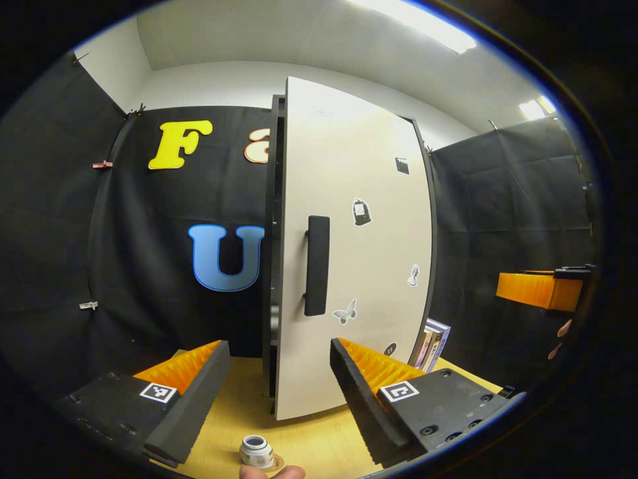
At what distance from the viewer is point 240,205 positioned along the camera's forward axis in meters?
0.807

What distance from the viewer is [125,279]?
60.3 centimetres

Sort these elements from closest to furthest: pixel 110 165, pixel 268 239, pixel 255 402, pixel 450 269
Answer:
pixel 268 239 → pixel 255 402 → pixel 110 165 → pixel 450 269

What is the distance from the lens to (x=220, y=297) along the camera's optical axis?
29.39 inches

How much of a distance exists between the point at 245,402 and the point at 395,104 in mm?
2023

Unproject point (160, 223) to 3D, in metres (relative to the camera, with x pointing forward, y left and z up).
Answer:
(0.689, 0.639, 0.077)

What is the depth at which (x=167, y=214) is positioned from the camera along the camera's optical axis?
700 millimetres

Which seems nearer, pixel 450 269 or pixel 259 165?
pixel 259 165

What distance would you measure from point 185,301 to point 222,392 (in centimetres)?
44.5

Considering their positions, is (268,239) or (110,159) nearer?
(268,239)

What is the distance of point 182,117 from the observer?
74.0 cm

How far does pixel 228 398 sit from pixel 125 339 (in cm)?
62.0

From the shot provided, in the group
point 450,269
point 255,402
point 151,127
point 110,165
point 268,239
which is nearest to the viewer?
point 268,239

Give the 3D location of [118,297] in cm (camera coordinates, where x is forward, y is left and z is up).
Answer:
(57.4, 83.9, -28.8)

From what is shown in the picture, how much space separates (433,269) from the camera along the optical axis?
17.95 inches

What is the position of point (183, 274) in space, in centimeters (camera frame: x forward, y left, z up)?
(70.6, 53.1, -16.0)

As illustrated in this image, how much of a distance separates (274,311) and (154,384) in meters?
0.350

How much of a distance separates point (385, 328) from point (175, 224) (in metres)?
0.832

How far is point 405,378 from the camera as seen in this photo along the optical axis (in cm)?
8.4

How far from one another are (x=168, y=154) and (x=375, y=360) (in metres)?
1.060

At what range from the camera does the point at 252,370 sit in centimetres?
64.1

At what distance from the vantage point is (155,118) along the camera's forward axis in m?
0.682

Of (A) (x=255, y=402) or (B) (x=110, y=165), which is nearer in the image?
(A) (x=255, y=402)
